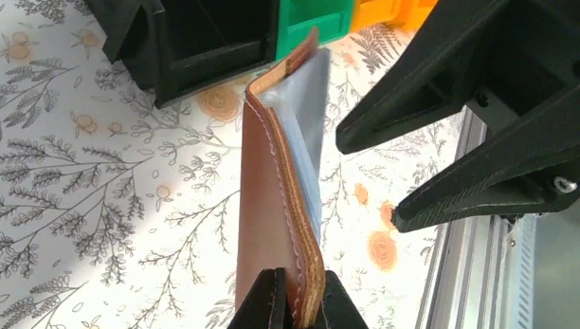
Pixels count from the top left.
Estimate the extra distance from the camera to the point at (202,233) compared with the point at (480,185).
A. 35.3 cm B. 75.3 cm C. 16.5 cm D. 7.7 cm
C
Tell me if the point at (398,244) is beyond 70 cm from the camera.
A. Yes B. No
B
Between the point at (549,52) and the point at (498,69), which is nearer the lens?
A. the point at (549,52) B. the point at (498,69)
A
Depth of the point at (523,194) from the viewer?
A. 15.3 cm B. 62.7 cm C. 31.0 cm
A
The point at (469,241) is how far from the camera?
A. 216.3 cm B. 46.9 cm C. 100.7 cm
B
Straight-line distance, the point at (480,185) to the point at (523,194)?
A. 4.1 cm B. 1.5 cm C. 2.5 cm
A
